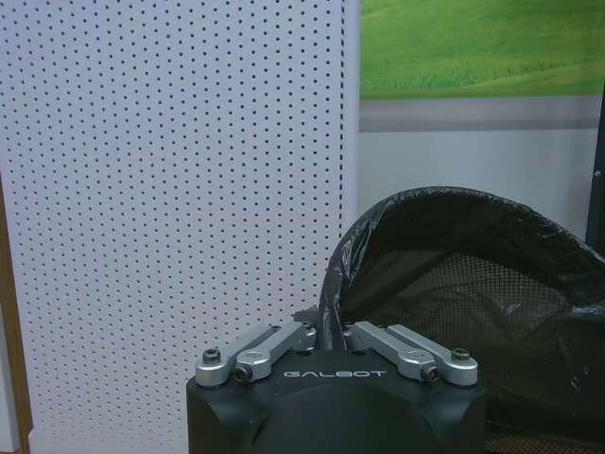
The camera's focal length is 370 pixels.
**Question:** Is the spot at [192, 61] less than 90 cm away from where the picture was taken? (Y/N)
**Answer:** Y.

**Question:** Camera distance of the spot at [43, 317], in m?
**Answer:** I'd estimate 0.607 m.

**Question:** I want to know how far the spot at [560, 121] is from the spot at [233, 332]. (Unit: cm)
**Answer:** approx 99.4 cm

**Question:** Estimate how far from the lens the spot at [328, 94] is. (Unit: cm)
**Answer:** Close to 51.3 cm.

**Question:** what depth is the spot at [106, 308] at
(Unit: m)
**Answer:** Depth: 0.593 m.

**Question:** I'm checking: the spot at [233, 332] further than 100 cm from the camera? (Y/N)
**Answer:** N.

